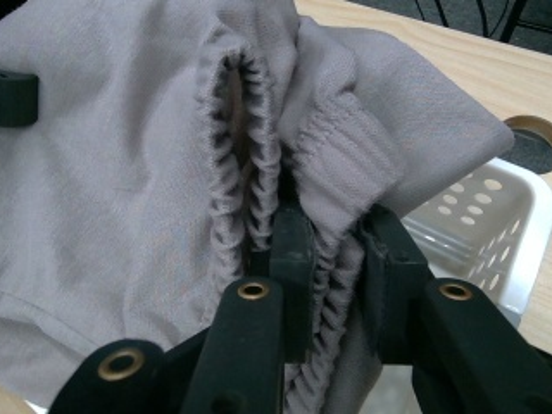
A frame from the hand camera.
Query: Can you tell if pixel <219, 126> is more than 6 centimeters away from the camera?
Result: yes
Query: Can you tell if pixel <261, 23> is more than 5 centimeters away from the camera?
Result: yes
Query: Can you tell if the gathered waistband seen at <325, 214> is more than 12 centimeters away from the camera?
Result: no
